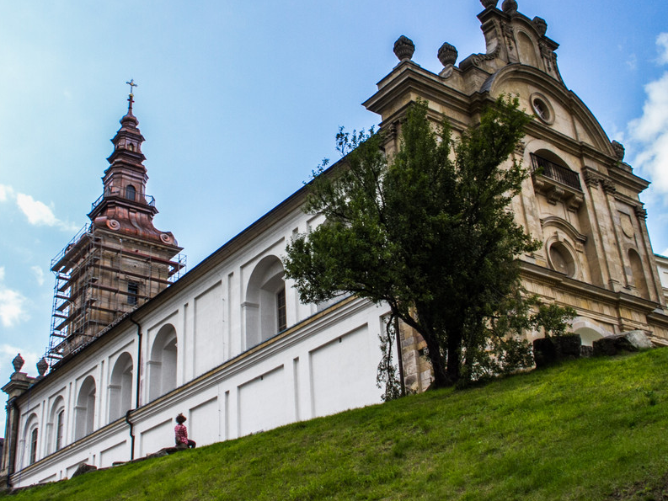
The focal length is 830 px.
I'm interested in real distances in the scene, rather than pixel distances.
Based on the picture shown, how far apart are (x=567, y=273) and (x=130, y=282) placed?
112 feet

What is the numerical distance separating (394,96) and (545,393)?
13038 millimetres

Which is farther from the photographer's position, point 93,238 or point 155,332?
point 93,238

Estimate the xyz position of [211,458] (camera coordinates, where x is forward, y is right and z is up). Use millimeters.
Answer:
(16660, -2473, -4184)

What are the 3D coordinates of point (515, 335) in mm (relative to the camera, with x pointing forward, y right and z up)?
(20219, 4377, -2058)

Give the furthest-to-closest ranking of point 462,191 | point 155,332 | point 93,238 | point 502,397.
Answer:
1. point 93,238
2. point 155,332
3. point 462,191
4. point 502,397

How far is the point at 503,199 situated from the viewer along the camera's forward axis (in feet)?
56.5

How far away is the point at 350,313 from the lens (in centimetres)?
2410

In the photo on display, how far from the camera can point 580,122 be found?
29.4m

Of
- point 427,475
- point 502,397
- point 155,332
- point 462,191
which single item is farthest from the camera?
point 155,332

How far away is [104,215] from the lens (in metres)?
57.1

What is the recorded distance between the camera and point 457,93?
81.8 feet

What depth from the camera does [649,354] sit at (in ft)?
47.5

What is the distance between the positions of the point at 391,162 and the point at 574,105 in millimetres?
10039

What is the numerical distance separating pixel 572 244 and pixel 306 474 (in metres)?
16.1

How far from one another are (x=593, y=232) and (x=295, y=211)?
964 centimetres

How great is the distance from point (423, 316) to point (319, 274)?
2264 millimetres

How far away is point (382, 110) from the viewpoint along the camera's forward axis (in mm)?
24659

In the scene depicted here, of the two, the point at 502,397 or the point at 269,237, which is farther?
the point at 269,237

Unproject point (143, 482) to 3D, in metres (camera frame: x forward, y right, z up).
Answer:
(16.61, -3.82, -4.67)

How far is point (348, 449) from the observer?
43.8 ft

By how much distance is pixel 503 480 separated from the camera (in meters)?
9.71

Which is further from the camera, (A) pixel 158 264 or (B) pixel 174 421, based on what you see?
(A) pixel 158 264
